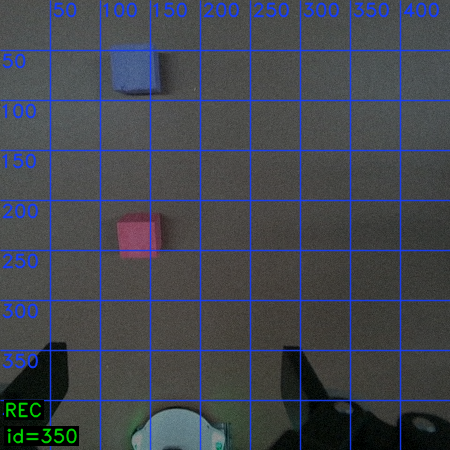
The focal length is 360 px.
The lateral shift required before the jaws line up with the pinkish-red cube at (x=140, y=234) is 8 centimetres to the left.
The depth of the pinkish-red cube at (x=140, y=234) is 57 centimetres.
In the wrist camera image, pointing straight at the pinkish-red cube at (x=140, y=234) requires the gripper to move up.
